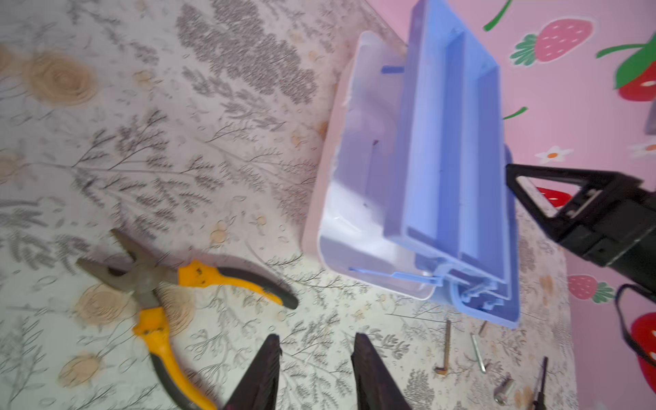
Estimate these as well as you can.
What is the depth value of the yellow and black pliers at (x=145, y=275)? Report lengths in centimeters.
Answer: Depth: 16.7 centimeters.
